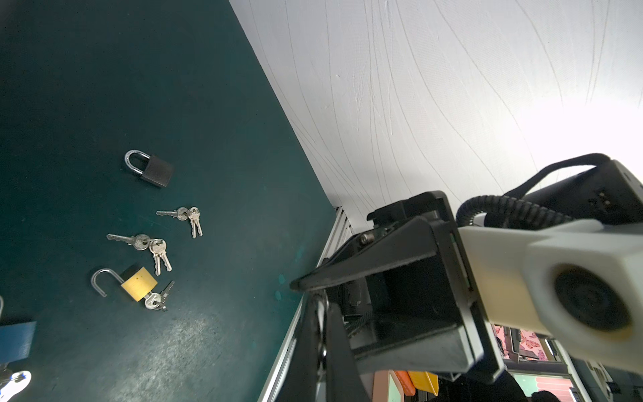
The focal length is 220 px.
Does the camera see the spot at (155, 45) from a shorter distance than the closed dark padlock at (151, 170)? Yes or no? No.
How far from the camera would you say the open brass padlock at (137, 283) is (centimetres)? 24.1 centimetres.
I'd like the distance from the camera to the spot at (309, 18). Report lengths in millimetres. 538 millimetres.
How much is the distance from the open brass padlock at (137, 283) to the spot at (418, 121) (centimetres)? 60.7 centimetres.
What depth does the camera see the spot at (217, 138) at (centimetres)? 39.0 centimetres.
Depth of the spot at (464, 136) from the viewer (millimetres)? 546 millimetres.
